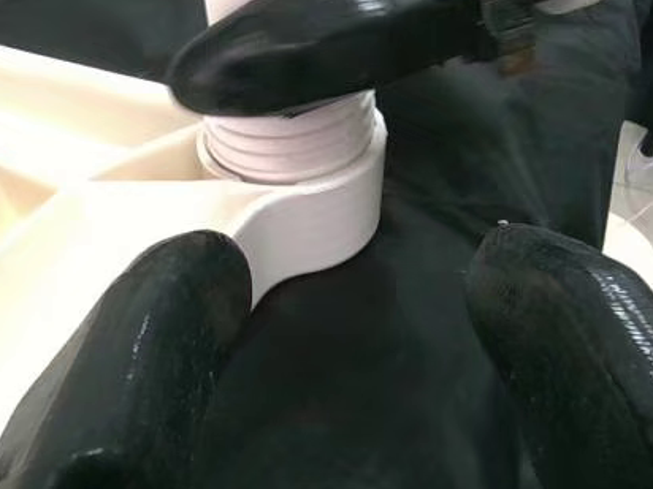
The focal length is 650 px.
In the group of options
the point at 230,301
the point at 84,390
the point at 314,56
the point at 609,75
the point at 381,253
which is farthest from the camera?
the point at 609,75

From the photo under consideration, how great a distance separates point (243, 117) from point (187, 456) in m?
0.09

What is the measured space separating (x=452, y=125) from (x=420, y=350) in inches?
3.80

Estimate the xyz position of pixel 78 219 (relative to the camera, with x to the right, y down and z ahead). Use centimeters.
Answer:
(-6.5, -0.7, 16.7)

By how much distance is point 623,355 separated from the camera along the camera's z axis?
0.07m

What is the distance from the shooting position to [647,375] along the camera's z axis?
62 millimetres

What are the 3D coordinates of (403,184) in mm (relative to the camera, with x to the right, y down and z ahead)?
(26, -20, 217)

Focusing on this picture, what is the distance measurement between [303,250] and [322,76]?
0.06 meters

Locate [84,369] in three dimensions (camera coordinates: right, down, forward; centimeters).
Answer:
(-2.4, 1.2, 6.3)

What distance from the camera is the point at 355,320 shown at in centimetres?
18.3

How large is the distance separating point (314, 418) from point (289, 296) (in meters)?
0.04

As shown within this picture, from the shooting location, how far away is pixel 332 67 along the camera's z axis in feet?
0.45

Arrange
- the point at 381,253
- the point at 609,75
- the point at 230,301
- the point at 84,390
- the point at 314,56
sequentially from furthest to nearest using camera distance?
the point at 609,75 > the point at 381,253 > the point at 314,56 > the point at 230,301 > the point at 84,390

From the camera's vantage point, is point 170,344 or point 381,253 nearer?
point 170,344

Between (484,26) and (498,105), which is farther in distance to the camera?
(498,105)

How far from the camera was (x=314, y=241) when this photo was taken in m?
0.18

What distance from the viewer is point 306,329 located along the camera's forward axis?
0.593 ft

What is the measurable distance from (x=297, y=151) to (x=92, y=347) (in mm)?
100

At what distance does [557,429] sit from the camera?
7.6 centimetres

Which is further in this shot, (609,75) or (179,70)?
(609,75)

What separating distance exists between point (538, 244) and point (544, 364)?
16 mm

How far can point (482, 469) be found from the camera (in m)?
0.16

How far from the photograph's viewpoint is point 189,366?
0.07 meters
